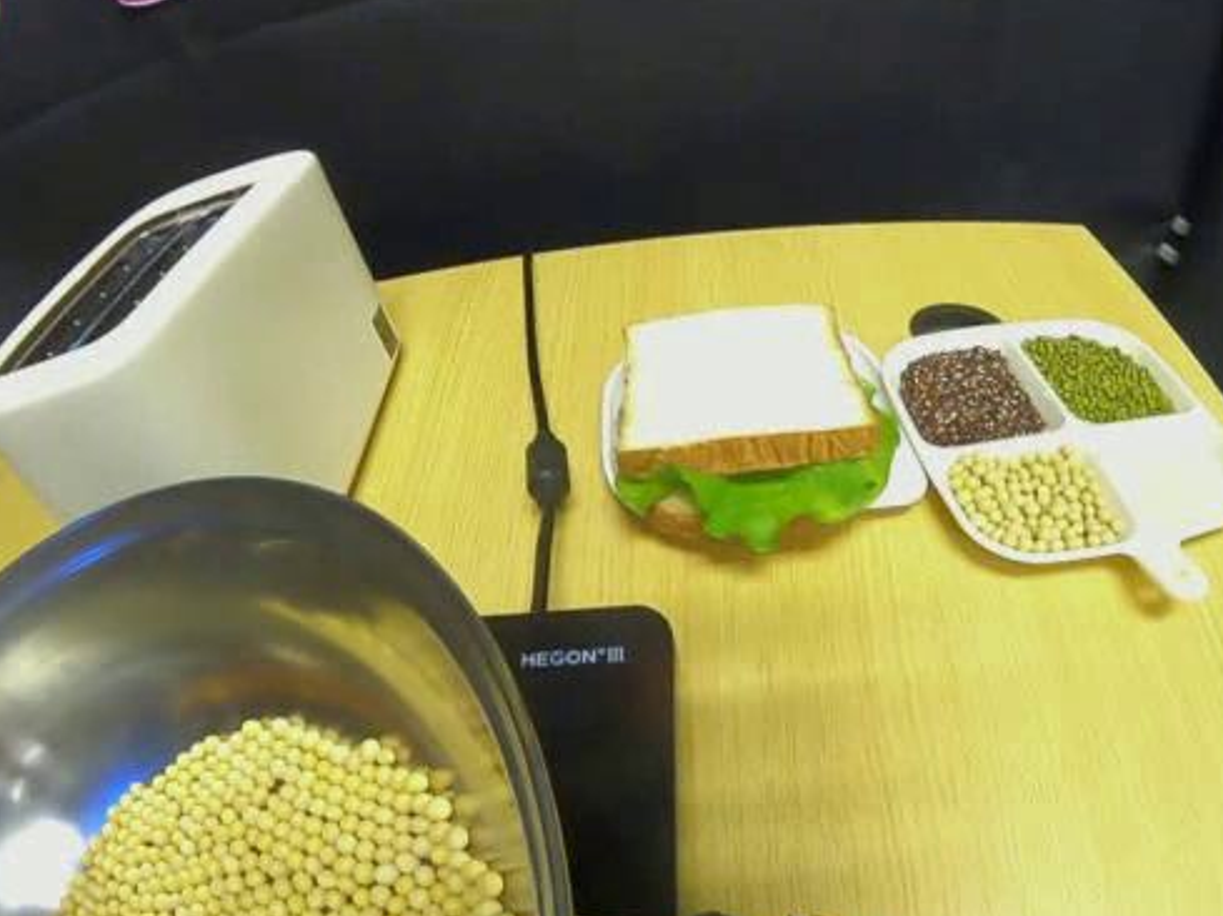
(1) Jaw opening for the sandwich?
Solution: approx. 11 cm
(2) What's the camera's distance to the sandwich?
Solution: approx. 30 cm
